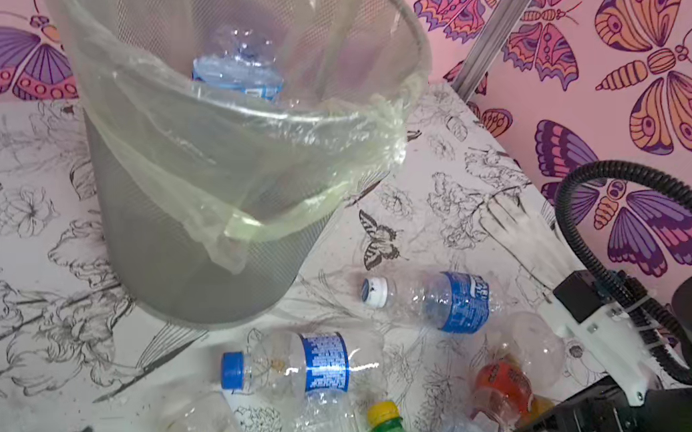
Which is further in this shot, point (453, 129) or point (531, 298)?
point (453, 129)

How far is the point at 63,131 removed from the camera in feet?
1.74

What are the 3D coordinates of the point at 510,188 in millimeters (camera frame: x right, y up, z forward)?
(274, 45, 780)

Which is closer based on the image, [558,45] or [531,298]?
[531,298]

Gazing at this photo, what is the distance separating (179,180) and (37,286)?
0.852 feet

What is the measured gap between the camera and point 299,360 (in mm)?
403

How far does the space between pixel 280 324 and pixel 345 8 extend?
11.92 inches

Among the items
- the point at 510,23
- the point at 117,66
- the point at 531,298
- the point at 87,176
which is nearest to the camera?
the point at 117,66

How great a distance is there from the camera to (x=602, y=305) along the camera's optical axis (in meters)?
0.34

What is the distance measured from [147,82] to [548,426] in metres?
0.34

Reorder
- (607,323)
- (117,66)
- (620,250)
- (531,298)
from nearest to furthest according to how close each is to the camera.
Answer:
(117,66) → (607,323) → (531,298) → (620,250)

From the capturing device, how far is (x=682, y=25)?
0.64m

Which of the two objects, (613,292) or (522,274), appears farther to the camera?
(522,274)

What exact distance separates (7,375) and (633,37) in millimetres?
869

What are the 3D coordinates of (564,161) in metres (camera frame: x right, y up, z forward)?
(0.379, 0.090, 0.817)

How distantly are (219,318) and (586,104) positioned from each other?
26.55 inches

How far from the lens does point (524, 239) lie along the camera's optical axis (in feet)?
2.32

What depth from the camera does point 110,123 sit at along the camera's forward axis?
25.7 cm

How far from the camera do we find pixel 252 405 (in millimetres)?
418

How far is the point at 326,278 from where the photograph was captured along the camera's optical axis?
535mm

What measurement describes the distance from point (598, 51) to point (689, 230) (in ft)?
0.94

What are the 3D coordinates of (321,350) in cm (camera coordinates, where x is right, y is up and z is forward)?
(-2.4, -11.4, 41.1)

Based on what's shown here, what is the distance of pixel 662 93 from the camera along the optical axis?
0.68 m
